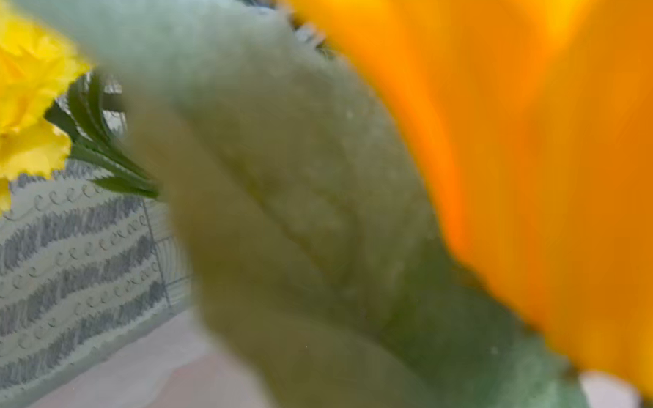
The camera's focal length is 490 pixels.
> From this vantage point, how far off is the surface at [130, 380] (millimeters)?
about 537 mm
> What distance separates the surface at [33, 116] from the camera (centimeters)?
about 16.8 cm
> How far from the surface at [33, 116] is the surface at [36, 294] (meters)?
about 0.425 m
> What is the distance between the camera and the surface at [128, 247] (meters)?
about 0.591 m
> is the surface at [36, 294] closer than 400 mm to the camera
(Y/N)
N
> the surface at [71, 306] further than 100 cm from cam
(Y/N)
N
